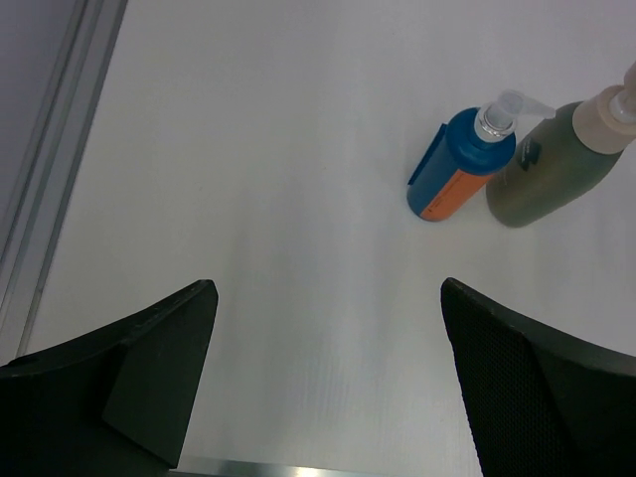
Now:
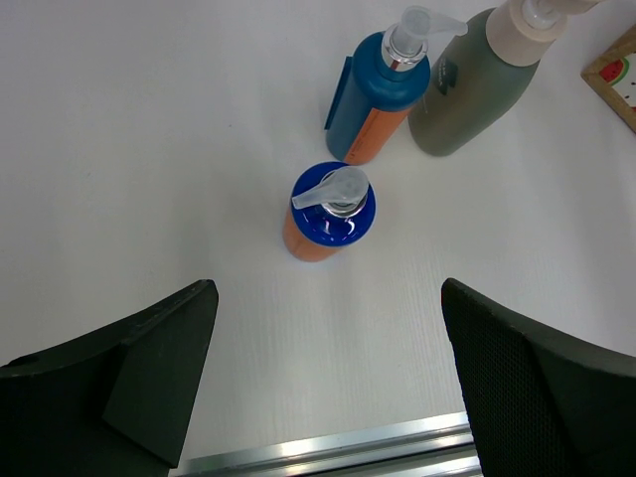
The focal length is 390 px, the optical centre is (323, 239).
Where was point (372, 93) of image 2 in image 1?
[460, 156]
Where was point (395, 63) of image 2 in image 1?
[485, 133]
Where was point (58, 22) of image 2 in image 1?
[206, 67]
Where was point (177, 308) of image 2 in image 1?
on the gripper
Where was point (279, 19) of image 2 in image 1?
[383, 87]
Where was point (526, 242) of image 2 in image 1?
[591, 327]
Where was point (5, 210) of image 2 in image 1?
[130, 204]
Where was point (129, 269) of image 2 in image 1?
[214, 273]
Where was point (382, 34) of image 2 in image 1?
[477, 109]
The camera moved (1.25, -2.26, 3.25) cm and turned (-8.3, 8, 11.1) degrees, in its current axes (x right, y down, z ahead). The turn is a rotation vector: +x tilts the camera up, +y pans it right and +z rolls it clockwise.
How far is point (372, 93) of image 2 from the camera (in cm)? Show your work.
Same point in image 1: (460, 156)
Lens distortion: small
With the camera's turn undone = (460, 156) rotated by (8.3, -8, -11.1) degrees = (382, 79)
Disparity in y = 79 - 93 = -14 px
Pixels from centre = 79 - 239 = -160 px
Depth = (focal length × move down - pixels from centre × move ahead) / disparity = (390 × (-2.26) - (-160) × 3.25) / (-14) = (-881.4 - (-520)) / (-14) = -361.4 / (-14) = 25.8 cm
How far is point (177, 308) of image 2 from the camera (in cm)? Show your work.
Same point in image 1: it moves with the camera, so can't triangulate
Estimated depth ≈ 11.5 cm
